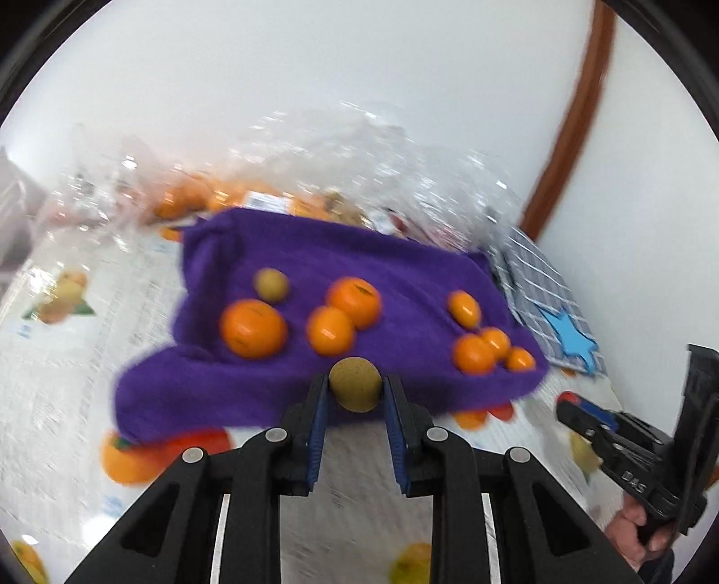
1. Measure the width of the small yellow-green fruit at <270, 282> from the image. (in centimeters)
It measures about 2.7 cm.
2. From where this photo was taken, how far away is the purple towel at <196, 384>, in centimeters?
About 12.0 cm from the camera.
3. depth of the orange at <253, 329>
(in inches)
It's about 6.5 in away.
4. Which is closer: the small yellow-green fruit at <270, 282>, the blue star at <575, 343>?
the small yellow-green fruit
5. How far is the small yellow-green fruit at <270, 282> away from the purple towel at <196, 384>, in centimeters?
Somewhere around 11.1 cm.
